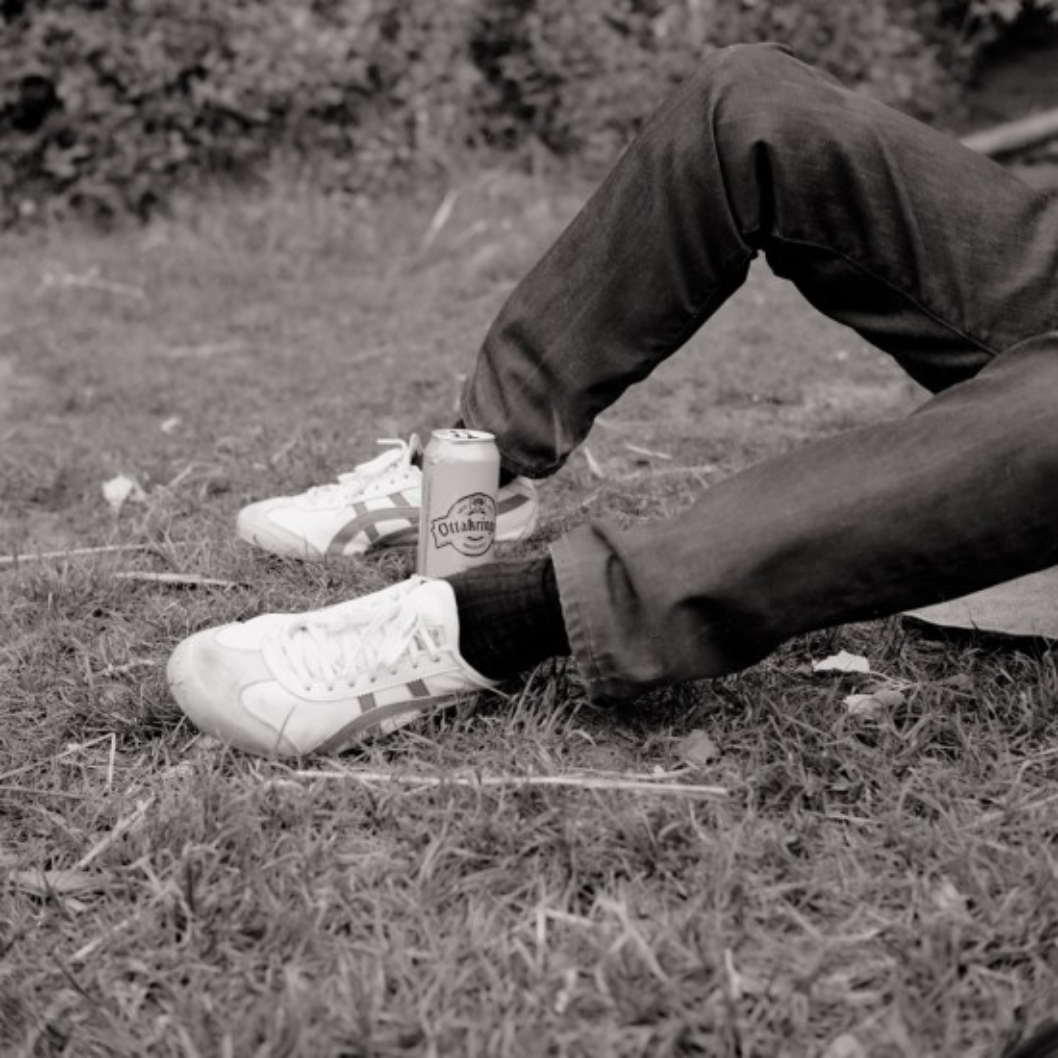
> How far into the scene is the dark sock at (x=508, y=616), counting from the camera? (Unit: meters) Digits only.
1.55
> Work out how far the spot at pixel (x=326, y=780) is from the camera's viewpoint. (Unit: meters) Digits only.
1.55
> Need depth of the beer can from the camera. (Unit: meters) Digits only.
1.78
